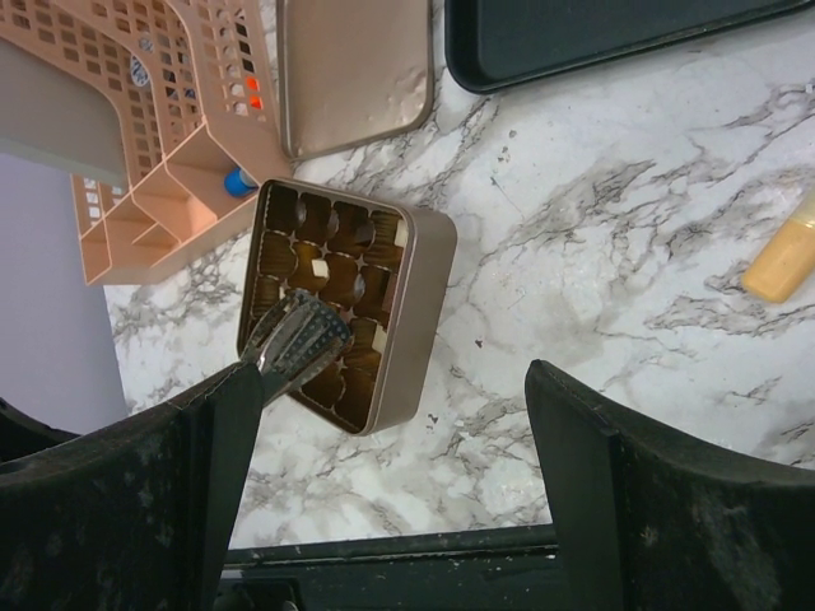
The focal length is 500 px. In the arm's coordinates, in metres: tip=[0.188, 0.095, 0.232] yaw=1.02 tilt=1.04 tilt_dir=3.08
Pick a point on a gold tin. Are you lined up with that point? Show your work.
Gold tin: pixel (422, 299)
Where the gripper would land if it went straight down: (618, 334)
Gap right in the picture ≈ -0.134 m
Gap up in the picture ≈ 0.026 m
Picture right, in the arm's axes = (cos(yaw), sin(yaw)) = (cos(1.02), sin(1.02)) = (0.523, 0.852)
Picture up, in the arm's axes = (-sin(yaw), cos(yaw)) = (-0.852, 0.523)
Move = gap right × picture right + gap up × picture up = -0.134 × (0.523, 0.852) + 0.026 × (-0.852, 0.523) = (-0.092, -0.101) m
Goal = tip + move = (0.188, 0.095) + (-0.092, -0.101) = (0.096, -0.006) m
Length of the move = √((-0.092)² + (-0.101)²) = 0.137 m
Lined up (within 0.02 m)? 0.137 ≥ 0.02, so no
